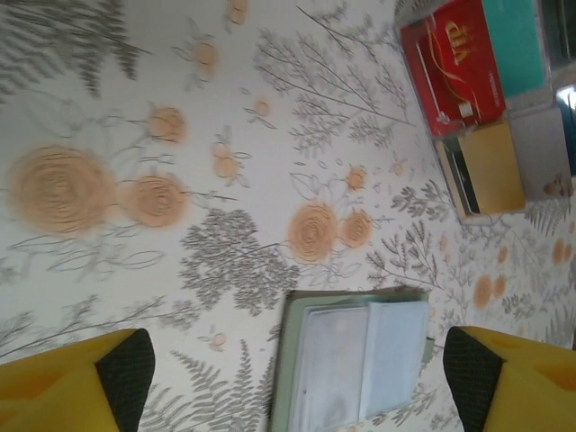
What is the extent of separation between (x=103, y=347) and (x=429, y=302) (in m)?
0.314

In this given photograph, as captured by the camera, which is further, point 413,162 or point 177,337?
point 413,162

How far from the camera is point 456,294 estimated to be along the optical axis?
36.0cm

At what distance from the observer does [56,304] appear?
16.0 centimetres

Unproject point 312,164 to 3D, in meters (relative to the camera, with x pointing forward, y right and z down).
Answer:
(0.236, 0.015, -0.035)

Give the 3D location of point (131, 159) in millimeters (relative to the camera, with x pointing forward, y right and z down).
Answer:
(172, -78, -28)

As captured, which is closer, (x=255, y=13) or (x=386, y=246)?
(x=255, y=13)

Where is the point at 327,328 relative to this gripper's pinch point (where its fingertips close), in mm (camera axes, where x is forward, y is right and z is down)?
(154, 24, 45)

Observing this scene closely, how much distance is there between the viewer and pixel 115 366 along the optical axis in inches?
3.00

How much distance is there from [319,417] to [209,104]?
0.734 ft

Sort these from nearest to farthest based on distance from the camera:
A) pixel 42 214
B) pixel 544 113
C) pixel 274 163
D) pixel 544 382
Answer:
1. pixel 544 382
2. pixel 42 214
3. pixel 274 163
4. pixel 544 113

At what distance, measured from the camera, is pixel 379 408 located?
0.943 ft

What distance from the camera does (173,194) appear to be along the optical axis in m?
0.185

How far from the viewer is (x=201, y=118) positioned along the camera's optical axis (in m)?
0.189

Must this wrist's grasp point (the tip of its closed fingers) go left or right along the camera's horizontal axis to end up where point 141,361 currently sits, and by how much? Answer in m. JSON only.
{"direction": "left", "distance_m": 0.040}

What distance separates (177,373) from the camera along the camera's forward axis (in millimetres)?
197

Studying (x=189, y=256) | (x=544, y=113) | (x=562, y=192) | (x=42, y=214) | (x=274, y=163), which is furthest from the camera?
(x=562, y=192)

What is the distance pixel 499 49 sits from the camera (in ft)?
0.827

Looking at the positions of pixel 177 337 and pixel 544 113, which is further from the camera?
pixel 544 113

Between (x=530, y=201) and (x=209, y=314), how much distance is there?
289 mm

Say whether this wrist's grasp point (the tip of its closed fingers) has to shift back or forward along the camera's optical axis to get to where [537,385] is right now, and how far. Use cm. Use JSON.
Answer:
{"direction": "back", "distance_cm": 3.3}

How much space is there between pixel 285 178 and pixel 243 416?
0.156 metres

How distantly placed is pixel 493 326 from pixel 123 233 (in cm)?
42.5

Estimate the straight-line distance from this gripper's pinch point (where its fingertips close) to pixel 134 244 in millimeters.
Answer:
118

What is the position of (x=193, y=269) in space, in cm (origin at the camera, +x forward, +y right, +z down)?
(19.6, -5.4, 3.0)

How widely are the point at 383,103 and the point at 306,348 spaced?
18.9cm

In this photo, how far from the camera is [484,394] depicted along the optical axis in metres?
0.075
